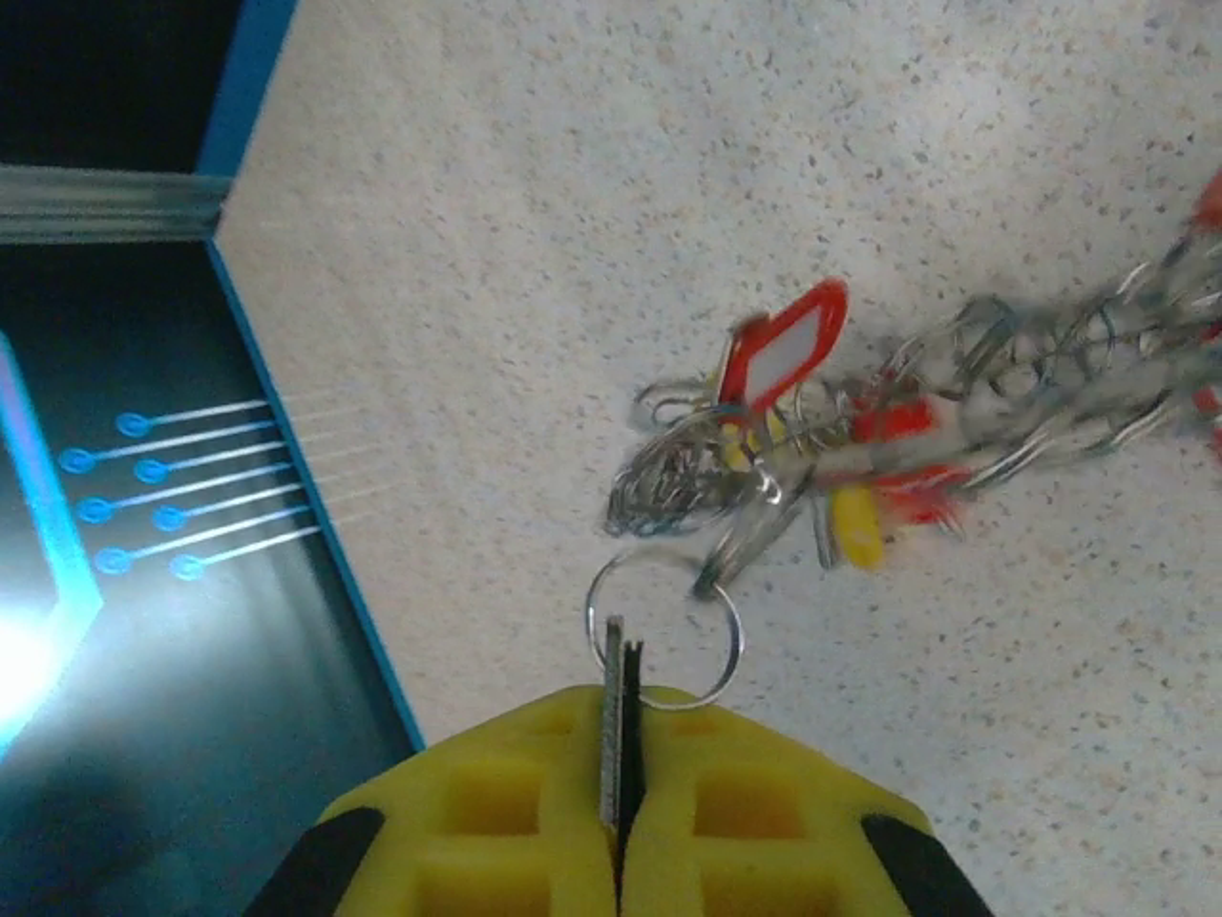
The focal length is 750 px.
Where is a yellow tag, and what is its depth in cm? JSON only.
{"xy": [854, 514], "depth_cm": 24.7}
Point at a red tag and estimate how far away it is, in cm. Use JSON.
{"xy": [778, 352], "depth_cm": 25.3}
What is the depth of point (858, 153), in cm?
22.1
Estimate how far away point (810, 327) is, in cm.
24.3
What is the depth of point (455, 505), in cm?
41.3
